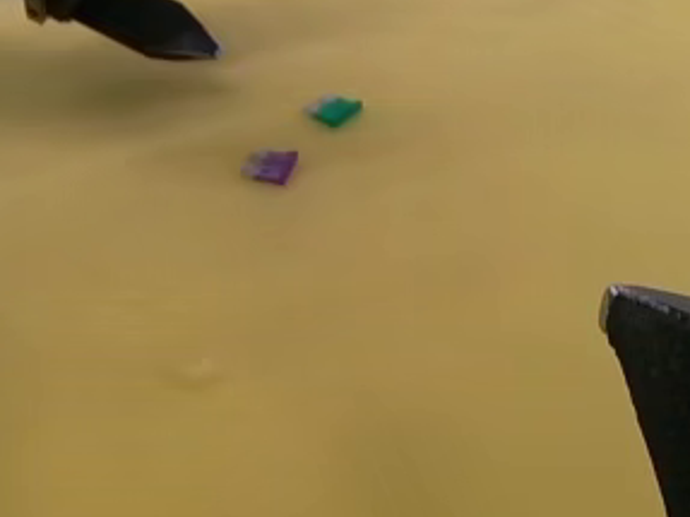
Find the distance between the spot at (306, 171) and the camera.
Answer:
The depth is 15 in.
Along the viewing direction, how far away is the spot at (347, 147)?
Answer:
Somewhere near 15 in.
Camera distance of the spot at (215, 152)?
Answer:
Roughly 15 in.
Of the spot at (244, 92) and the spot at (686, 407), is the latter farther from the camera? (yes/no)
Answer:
No
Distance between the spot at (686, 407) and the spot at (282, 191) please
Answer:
I'd say 11 in.
